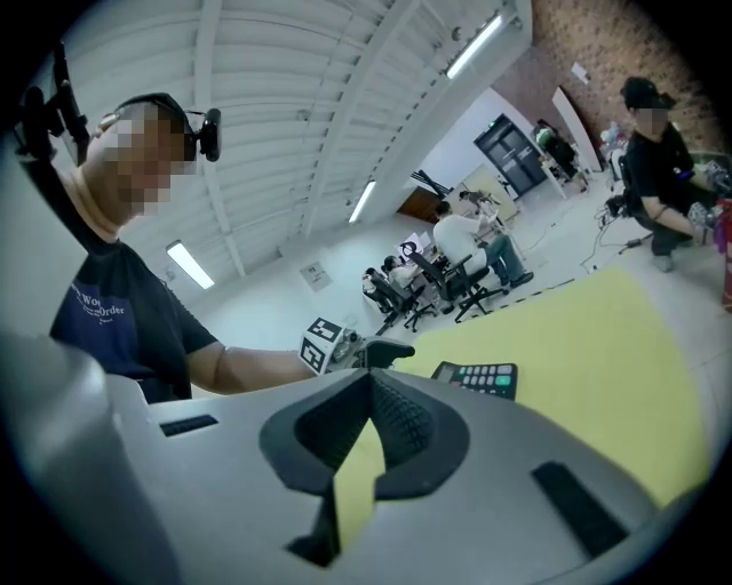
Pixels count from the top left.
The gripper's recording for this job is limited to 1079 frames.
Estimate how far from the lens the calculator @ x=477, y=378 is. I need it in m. Somewhere near 0.24 m.
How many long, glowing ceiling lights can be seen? Three lights
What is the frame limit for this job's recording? 1079 frames
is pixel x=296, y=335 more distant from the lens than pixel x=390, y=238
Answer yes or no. No
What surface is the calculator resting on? A yellow tabletop
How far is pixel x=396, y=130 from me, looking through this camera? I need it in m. Around 2.43 m.
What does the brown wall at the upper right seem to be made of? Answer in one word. Brick
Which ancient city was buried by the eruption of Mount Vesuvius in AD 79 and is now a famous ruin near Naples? The city was Pompeii.
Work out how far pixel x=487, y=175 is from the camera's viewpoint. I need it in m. I'd estimate 3.69 m.
